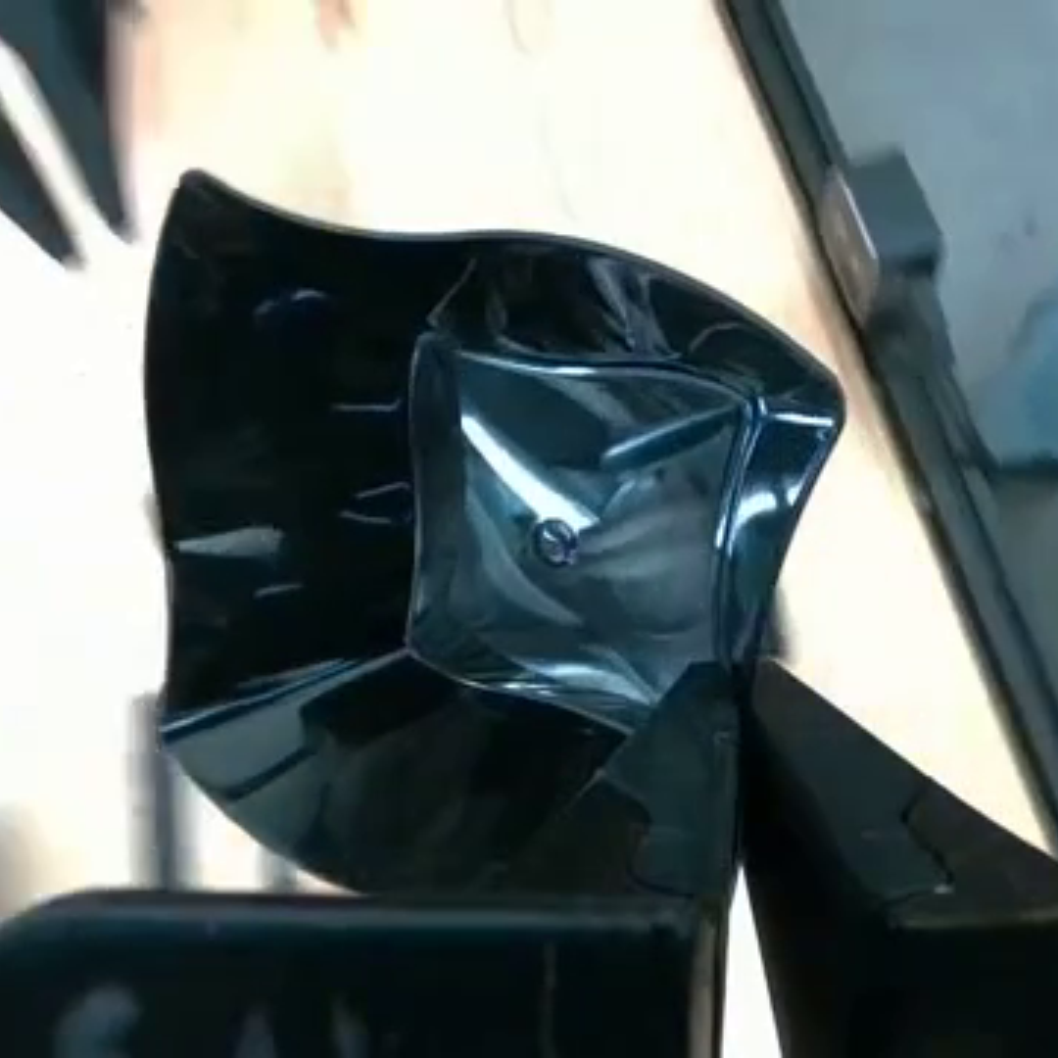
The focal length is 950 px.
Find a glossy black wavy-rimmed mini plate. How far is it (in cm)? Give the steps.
Position in the image: (495, 436)
Edge pixels: (160, 510), (765, 617)
Span in pixels = √((765 − 160)² + (617 − 510)²) = 614 px
True span ≈ 8.7 cm
Depth = focal length × true span / span in pixels = 950 × 8.7 / 614 = 13.5 cm
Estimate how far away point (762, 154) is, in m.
0.417
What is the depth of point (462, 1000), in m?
0.035
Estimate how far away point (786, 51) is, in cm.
43.0
